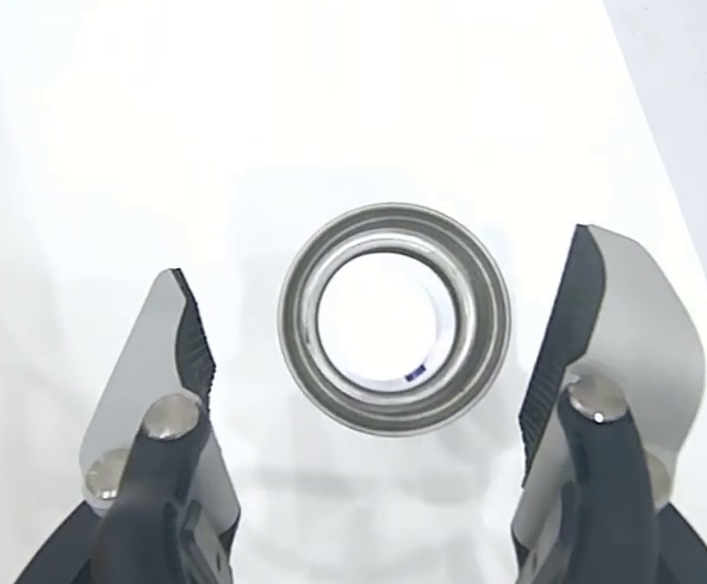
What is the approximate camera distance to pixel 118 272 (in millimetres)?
221

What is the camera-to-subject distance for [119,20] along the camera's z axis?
0.712ft

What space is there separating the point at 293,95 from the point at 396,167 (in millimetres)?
46

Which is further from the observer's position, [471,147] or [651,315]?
[471,147]

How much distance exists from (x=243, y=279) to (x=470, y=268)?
0.398 ft

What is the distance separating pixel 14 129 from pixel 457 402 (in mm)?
210

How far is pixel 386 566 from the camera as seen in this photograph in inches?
8.21

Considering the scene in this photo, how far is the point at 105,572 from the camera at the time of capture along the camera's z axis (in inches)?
2.96

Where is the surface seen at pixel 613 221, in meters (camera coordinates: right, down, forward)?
(0.087, -0.021, 0.190)

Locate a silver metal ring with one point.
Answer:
(488, 325)

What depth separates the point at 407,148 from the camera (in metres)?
0.202

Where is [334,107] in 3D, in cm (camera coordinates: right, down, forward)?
(-0.9, -6.4, 20.5)

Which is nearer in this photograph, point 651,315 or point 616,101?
point 651,315

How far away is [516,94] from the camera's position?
0.194 meters

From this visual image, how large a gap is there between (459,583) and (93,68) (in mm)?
231

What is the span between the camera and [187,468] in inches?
3.47

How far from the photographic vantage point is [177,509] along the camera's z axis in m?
0.082
